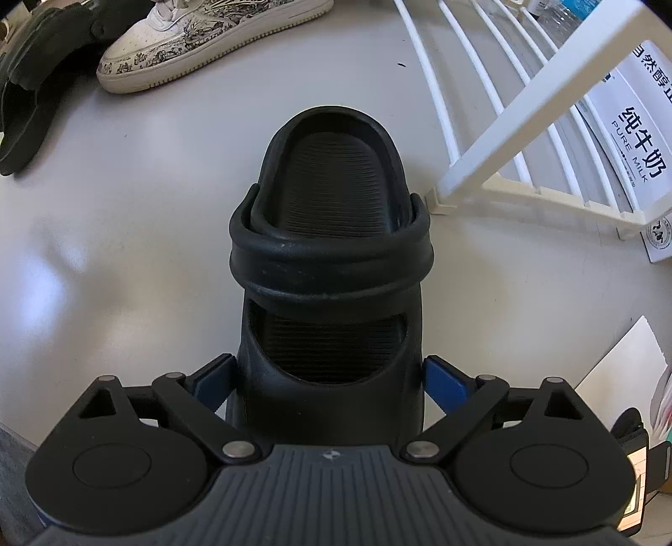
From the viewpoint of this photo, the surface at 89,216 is 213 mm away.
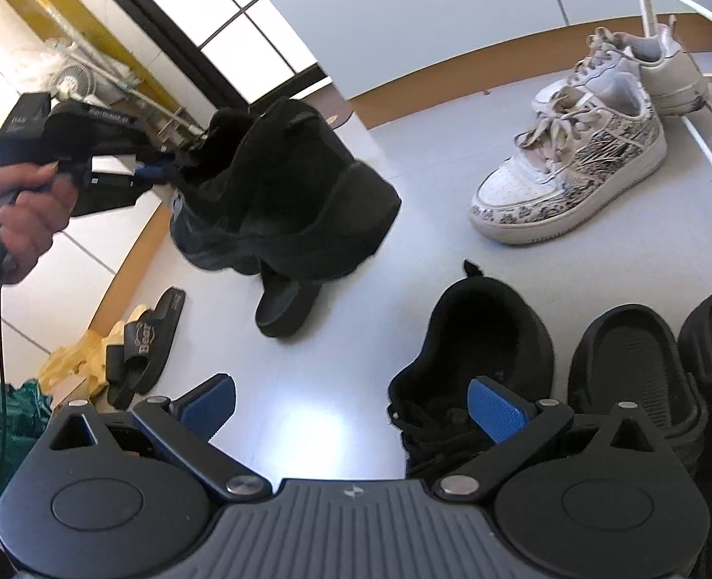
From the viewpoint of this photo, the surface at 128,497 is 45 mm away.
